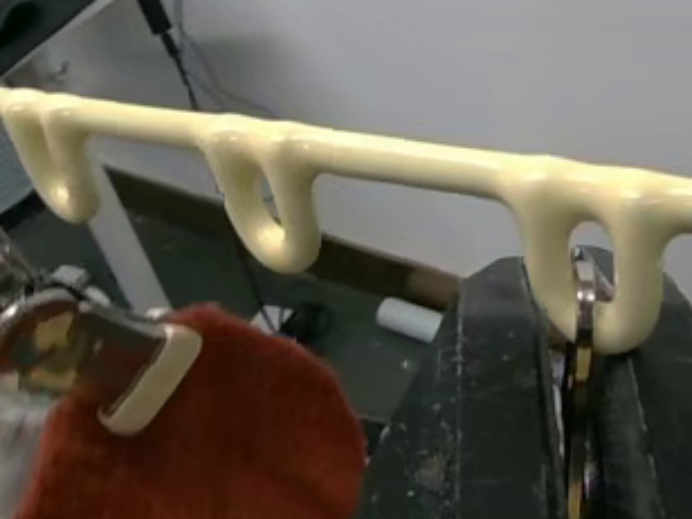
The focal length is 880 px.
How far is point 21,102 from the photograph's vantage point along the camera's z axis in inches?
4.40

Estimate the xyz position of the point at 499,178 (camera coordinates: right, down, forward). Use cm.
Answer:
(1.5, -0.8, 8.1)

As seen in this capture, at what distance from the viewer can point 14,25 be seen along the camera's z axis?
95.4 cm

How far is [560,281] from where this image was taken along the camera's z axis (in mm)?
80

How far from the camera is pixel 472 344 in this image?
7.8cm

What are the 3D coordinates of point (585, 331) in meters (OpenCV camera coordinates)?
(0.022, 0.007, 0.079)

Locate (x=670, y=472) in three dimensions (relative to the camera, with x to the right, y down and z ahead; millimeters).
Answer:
(24, 16, 63)

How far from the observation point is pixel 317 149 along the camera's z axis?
0.300ft

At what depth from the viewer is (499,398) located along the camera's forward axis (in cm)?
7.1

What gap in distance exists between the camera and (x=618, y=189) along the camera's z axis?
2.98 inches

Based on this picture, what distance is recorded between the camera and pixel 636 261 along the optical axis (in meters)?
0.075

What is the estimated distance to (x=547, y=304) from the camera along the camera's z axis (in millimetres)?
81
